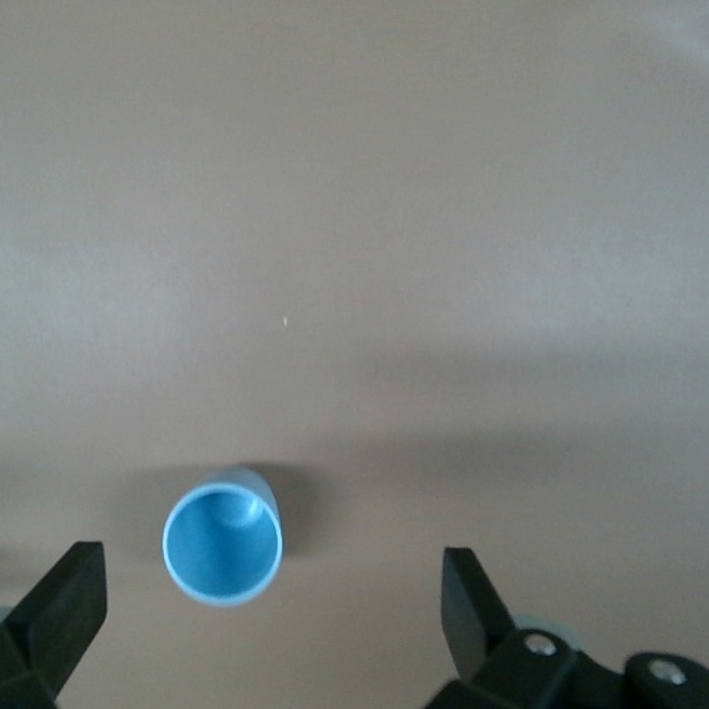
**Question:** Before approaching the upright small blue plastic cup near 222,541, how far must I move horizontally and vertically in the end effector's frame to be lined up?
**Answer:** left by 6.1 centimeters and down by 10.7 centimeters

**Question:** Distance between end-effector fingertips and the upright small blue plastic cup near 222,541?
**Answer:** 31.0 centimeters

